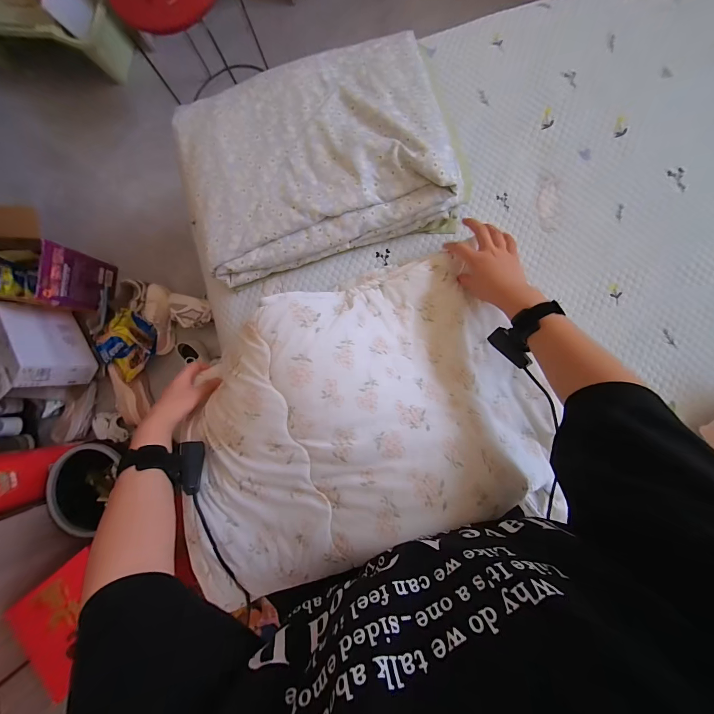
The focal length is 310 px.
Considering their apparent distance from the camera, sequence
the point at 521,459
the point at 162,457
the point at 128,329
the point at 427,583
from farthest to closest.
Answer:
the point at 128,329, the point at 521,459, the point at 162,457, the point at 427,583

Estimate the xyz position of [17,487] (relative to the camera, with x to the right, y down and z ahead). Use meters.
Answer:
(-0.908, 0.348, 0.833)

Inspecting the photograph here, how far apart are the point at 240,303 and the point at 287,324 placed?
24.7cm

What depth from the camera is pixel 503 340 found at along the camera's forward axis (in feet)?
1.555

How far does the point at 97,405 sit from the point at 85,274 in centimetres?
45.8

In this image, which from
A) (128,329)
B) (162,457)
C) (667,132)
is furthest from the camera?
(128,329)

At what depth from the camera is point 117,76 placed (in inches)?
45.43

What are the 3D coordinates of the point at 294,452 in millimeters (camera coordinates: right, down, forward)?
(-86, 131, 428)

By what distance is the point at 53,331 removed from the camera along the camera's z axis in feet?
3.293

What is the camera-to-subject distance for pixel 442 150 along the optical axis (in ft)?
1.671

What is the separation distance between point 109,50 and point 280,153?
120.2cm

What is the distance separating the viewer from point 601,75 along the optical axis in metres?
0.583

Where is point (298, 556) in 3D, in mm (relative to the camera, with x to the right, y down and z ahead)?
(-78, 267, 417)

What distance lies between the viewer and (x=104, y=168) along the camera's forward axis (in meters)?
1.227

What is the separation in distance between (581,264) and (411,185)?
34.6 centimetres

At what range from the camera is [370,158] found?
1.731 ft

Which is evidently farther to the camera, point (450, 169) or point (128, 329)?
point (128, 329)

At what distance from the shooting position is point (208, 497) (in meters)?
0.458

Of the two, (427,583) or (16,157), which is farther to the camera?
(16,157)

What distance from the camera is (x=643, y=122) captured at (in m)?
0.563

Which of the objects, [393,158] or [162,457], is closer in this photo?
[162,457]

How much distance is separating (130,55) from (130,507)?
5.271ft

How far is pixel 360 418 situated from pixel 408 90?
55.3 centimetres
